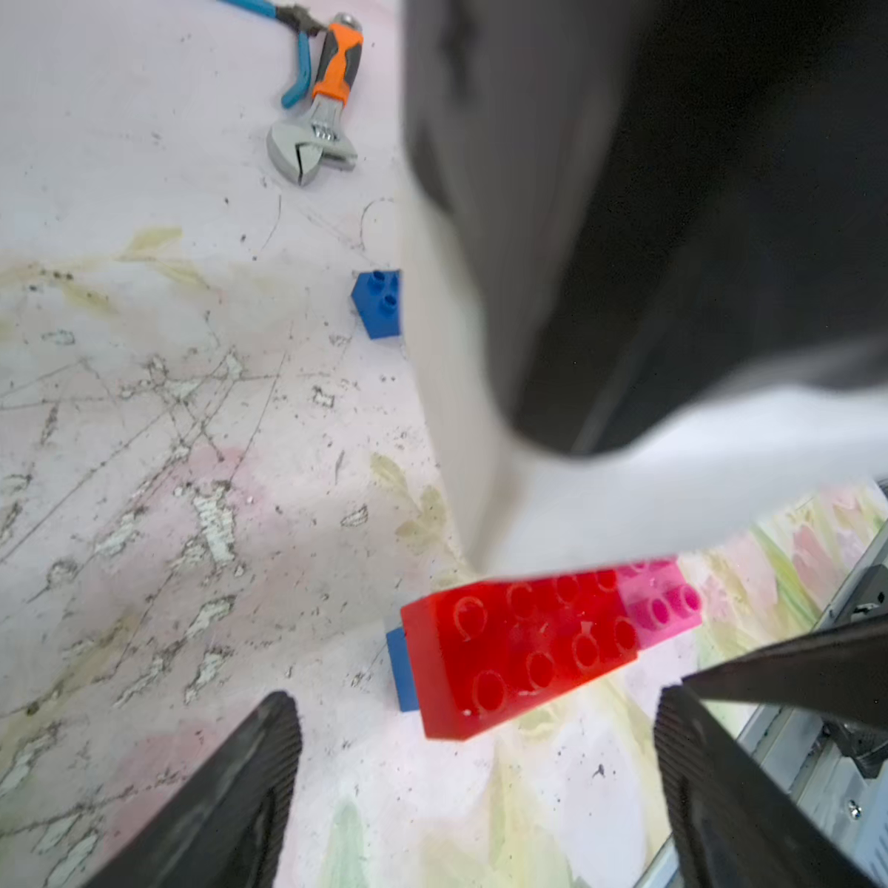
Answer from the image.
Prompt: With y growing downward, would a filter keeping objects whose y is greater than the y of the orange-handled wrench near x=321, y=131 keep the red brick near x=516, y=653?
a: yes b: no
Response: a: yes

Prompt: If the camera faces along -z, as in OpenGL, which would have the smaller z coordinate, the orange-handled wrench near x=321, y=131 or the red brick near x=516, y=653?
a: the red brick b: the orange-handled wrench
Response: b: the orange-handled wrench

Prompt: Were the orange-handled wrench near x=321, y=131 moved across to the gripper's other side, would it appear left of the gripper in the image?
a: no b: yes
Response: a: no

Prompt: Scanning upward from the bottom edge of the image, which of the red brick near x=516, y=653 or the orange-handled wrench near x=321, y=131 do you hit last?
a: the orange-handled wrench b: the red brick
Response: a: the orange-handled wrench

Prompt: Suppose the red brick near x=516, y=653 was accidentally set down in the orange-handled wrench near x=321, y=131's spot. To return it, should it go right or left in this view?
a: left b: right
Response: b: right

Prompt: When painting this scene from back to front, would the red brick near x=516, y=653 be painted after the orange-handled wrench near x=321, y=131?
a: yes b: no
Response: a: yes

